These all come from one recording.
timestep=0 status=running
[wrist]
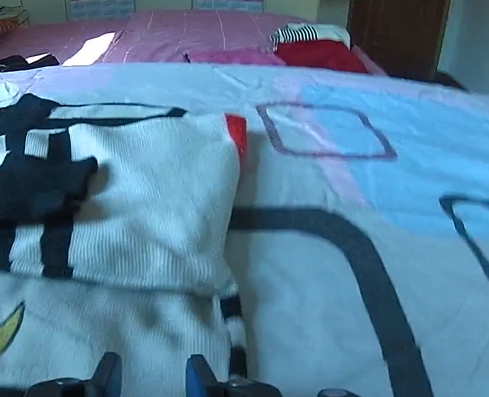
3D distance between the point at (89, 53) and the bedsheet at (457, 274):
59.4 inches.
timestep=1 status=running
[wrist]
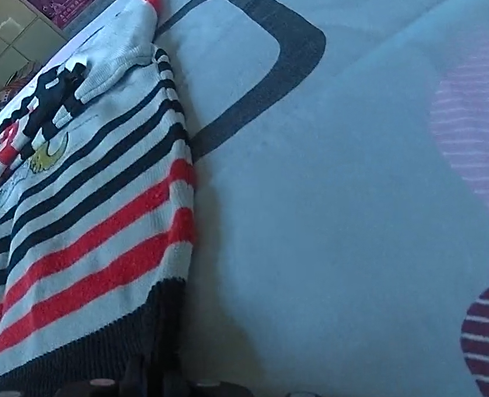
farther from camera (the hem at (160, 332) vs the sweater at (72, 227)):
The sweater.
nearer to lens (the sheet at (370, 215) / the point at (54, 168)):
The sheet at (370, 215).
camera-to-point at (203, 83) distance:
10.7 inches.
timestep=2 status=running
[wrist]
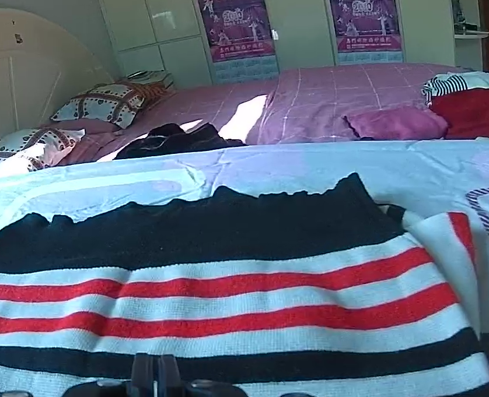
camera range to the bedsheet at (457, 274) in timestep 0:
9.9 inches.
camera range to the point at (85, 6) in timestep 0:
91.2 inches.
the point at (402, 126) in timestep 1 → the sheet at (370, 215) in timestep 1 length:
1.6 inches.
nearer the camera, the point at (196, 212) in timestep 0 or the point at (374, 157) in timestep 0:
The point at (196, 212) in timestep 0.
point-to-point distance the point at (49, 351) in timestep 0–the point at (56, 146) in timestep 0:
7.1 inches.
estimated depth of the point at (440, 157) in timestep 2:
16.4 inches.
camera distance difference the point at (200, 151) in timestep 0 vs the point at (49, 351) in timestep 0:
5.3 inches.
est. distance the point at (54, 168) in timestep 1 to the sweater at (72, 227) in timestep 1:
4.1 inches.
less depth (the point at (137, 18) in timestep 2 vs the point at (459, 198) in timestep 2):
The point at (459, 198) in timestep 2.
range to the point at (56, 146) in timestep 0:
12.0 inches.
